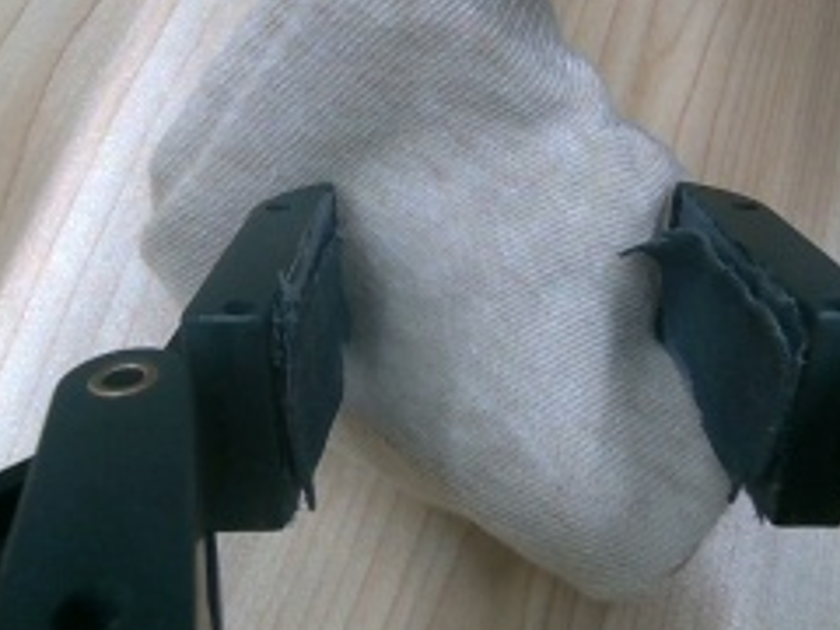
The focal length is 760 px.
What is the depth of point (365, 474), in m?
0.117
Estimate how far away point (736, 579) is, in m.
0.111
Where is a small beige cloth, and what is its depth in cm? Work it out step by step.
Location: (397, 85)
Endpoints: (241, 29), (725, 480)
Apparent size = sqrt((725 - 241)**2 + (480 - 29)**2) = 662 px
Real size ~ 8.3 cm
Depth = focal length * real size / apparent size = 760 * 8.3 / 662 = 9.5 cm
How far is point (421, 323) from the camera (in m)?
0.094
